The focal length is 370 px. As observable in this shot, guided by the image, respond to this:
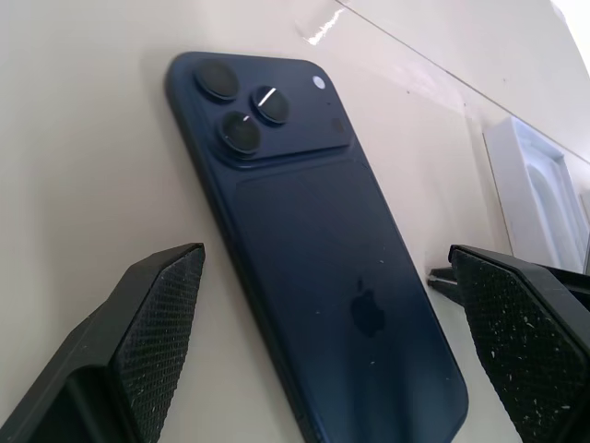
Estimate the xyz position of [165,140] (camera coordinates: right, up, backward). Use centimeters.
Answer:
(-3.9, 2.5, -11.0)

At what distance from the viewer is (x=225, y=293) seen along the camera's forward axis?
4.09 inches

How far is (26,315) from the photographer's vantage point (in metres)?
0.08

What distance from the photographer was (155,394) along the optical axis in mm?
69

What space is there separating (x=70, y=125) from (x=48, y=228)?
0.03 m

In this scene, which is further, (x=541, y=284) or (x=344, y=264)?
(x=344, y=264)

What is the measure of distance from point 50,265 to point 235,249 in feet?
0.15

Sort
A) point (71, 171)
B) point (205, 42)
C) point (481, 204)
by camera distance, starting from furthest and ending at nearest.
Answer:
point (481, 204)
point (205, 42)
point (71, 171)

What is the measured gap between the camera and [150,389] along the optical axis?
0.07 meters

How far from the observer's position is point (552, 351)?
61 mm

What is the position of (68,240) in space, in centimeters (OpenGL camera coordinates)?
(-5.6, -0.4, -8.9)

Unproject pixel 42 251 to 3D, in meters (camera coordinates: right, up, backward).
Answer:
(-0.060, -0.006, -0.086)

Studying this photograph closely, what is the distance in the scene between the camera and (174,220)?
10.4 centimetres

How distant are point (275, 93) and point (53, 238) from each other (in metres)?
0.08

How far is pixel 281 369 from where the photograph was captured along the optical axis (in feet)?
0.33

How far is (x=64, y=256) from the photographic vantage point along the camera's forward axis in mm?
88

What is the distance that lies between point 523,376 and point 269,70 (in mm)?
119

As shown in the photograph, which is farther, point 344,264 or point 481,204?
point 481,204

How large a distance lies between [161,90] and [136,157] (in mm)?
26

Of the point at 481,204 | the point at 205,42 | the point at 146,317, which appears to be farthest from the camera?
the point at 481,204

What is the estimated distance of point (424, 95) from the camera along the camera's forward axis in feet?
0.76

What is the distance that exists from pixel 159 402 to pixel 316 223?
0.07m
